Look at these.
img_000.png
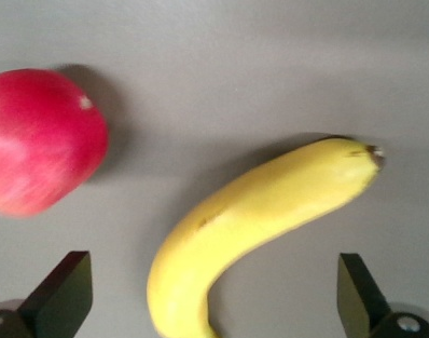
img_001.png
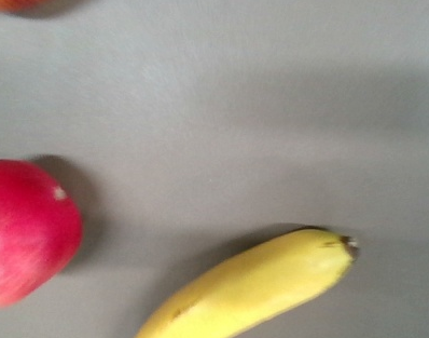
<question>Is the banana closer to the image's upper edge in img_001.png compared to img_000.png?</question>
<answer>no</answer>
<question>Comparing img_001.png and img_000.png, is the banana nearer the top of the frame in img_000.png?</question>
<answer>yes</answer>
